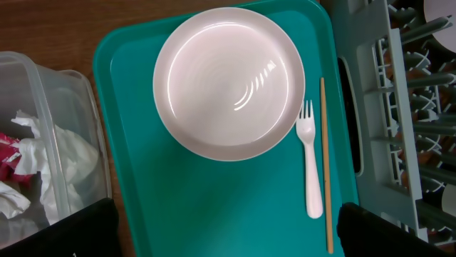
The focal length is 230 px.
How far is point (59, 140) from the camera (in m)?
0.26
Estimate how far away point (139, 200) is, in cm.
31.1
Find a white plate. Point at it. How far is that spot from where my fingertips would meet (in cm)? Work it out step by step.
Where the fingertips would meet: pixel (226, 211), depth ≈ 9.5 cm
White plate: pixel (229, 81), depth ≈ 29.7 cm
Forward = object depth - fingertip depth = 29.7 - 9.5 = 20.2 cm
Right of the fingertips ≈ 0.2 cm
Down from the fingertips ≈ -9.4 cm
Total distance = √(forward² + right² + down²) = √(20.2² + 0.2² + (-9.4)²) = 22.3 cm
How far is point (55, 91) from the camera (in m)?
0.24
